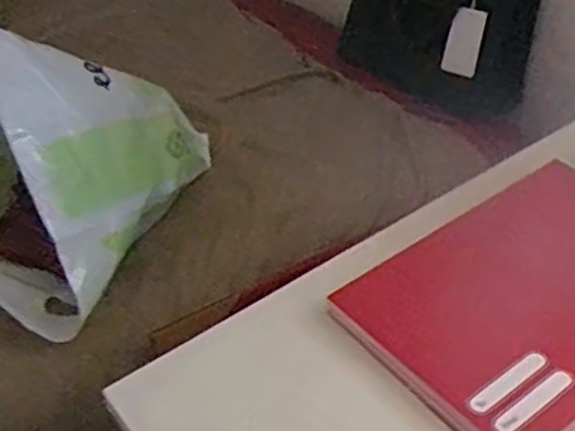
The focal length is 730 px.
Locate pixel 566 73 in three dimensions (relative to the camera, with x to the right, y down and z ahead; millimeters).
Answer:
(383, -194, 1013)

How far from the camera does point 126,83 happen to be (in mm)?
738

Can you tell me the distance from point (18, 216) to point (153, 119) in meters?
0.173

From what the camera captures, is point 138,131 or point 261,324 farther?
point 138,131

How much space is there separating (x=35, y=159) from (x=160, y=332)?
0.650 ft

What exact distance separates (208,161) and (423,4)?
386mm

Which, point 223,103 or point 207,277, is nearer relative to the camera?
point 207,277

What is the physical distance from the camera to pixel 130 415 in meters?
0.491

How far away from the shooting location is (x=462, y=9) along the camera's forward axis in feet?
3.196

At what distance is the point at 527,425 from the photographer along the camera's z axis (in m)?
0.438

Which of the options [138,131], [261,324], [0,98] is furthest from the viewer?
[138,131]

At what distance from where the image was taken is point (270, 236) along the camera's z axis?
78.5 centimetres

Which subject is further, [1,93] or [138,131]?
[138,131]

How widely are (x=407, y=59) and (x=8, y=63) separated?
2.018ft

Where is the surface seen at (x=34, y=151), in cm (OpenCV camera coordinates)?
(-22.6, -5.7, 65.1)

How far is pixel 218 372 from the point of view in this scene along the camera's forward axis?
1.667 ft

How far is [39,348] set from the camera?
0.658 meters

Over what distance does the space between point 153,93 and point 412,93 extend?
0.434 meters

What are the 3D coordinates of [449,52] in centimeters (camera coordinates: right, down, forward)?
(21.7, -21.8, 98.9)

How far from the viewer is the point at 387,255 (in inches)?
21.74

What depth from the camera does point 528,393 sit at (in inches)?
17.91

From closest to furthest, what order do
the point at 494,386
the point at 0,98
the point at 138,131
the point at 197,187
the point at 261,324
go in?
the point at 494,386
the point at 261,324
the point at 0,98
the point at 138,131
the point at 197,187

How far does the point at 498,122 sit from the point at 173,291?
22.69 inches
